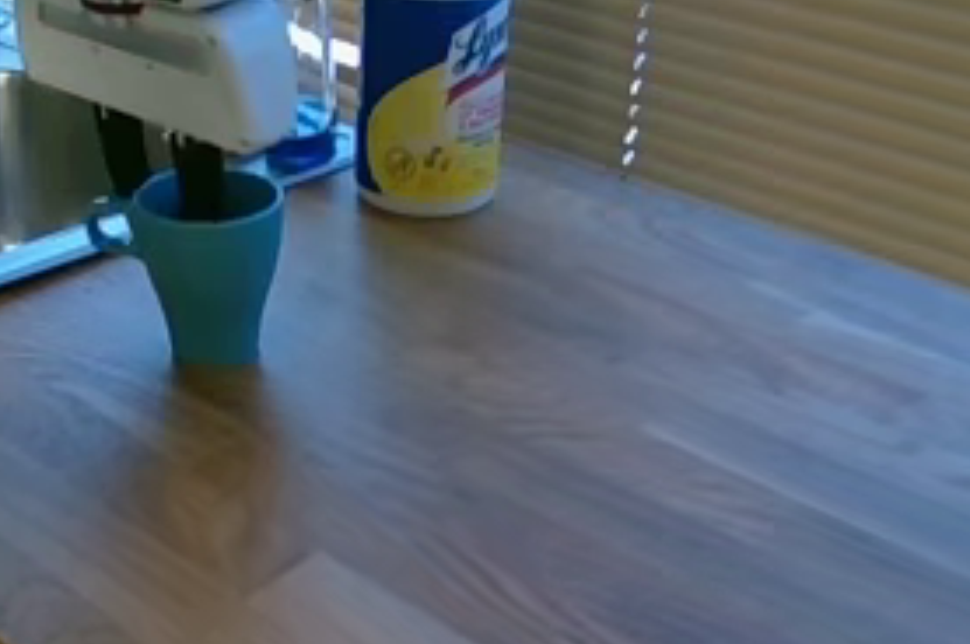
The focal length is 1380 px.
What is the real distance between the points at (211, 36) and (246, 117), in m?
0.043
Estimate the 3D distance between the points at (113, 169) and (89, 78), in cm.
5.9
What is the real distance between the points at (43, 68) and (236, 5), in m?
0.171
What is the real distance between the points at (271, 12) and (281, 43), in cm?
1.6
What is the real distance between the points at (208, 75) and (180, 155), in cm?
7.0
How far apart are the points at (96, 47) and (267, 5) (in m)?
0.119
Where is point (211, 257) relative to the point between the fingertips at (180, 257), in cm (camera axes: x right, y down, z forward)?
2.1, 0.3, -2.8
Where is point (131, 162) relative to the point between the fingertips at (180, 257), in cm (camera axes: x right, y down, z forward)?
-2.6, -5.3, -2.2
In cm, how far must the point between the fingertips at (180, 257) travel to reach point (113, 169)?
6.5
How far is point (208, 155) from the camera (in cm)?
75.2
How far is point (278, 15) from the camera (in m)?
0.691
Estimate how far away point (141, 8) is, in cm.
69.7
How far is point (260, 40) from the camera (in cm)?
68.3
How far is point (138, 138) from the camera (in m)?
0.805
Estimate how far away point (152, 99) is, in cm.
74.3
